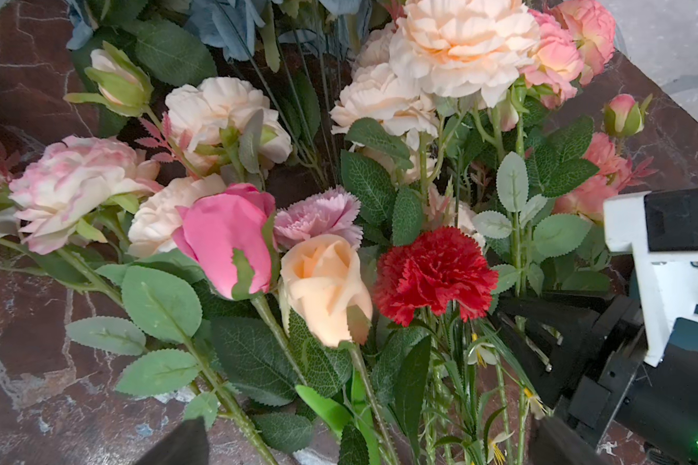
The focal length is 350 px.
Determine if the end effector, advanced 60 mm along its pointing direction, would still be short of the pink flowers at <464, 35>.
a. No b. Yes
b. Yes
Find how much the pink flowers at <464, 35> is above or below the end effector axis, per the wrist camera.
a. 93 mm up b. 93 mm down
a. 93 mm up
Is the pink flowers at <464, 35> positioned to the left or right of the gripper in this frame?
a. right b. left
a. right
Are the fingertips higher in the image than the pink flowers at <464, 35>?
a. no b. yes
a. no
